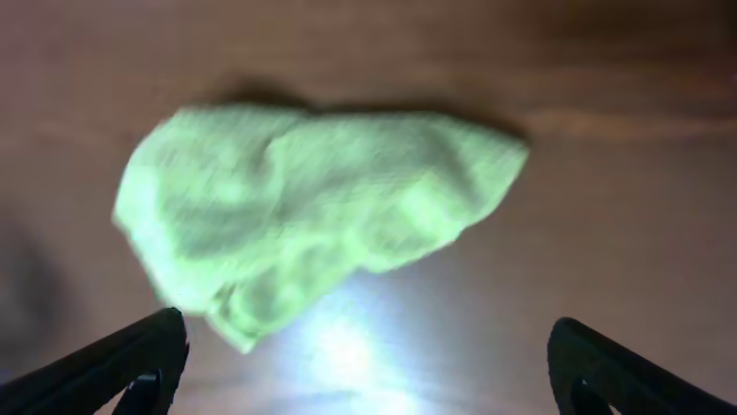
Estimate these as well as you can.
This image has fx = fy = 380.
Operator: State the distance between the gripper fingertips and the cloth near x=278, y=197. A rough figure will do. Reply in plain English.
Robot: Distance from the fingertips to the cloth: 171 mm.
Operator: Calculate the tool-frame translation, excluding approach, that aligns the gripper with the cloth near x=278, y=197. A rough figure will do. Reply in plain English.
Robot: Shift 59 mm left and 28 mm down.
